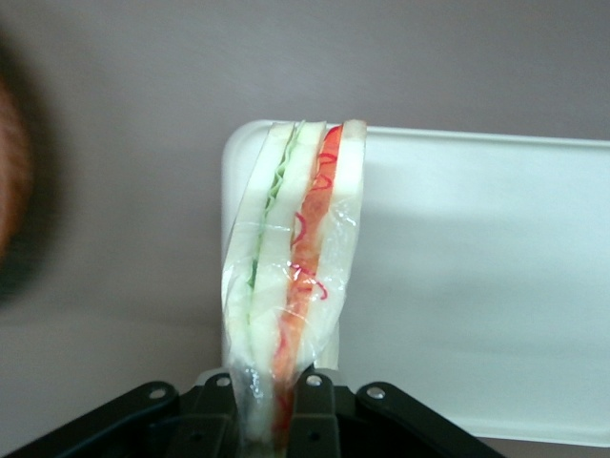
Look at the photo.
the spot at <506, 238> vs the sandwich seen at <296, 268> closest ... the sandwich seen at <296, 268>
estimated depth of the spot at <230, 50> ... 28 cm
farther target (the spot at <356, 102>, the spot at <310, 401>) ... the spot at <356, 102>
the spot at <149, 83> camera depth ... 29 cm
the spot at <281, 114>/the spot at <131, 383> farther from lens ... the spot at <131, 383>
